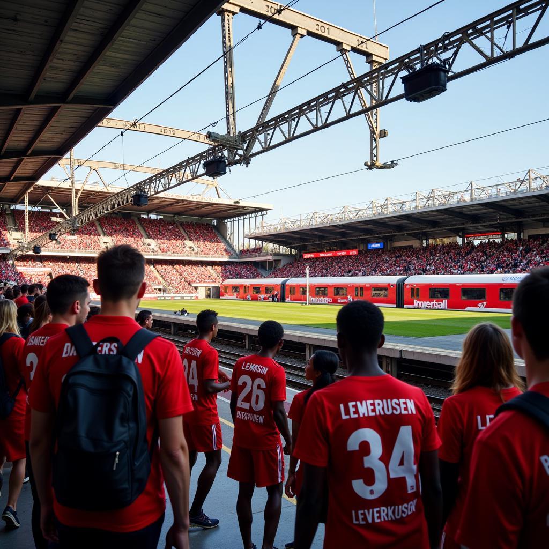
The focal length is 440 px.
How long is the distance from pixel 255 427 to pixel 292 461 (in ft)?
1.88

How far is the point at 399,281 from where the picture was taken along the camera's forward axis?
3162cm

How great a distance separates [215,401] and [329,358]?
156 centimetres

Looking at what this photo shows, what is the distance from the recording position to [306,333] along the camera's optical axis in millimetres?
16891

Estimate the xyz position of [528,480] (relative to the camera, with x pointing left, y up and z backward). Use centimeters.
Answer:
(-78, -63, -134)

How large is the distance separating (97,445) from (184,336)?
23677 millimetres

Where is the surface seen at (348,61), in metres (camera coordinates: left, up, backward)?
(-2.22, 6.41, -13.08)

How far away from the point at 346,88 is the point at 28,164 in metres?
13.1

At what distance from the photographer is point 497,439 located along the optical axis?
135 centimetres

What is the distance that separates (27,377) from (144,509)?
7.51ft

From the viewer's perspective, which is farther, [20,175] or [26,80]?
[20,175]

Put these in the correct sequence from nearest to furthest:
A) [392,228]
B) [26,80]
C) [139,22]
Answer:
1. [139,22]
2. [26,80]
3. [392,228]

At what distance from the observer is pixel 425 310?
29.2m

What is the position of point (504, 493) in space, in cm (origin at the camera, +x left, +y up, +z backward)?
(-71, -67, -134)

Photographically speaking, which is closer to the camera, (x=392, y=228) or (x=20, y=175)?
(x=20, y=175)

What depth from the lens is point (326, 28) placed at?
12570 mm

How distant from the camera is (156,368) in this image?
7.06ft

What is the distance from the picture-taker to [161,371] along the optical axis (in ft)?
7.13

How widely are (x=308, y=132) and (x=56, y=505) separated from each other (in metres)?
12.0

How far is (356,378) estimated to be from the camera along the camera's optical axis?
2.17 meters

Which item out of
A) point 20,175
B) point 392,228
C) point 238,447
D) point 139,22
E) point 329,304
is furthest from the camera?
point 392,228

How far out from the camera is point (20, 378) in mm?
4301

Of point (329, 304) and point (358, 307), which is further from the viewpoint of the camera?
point (329, 304)
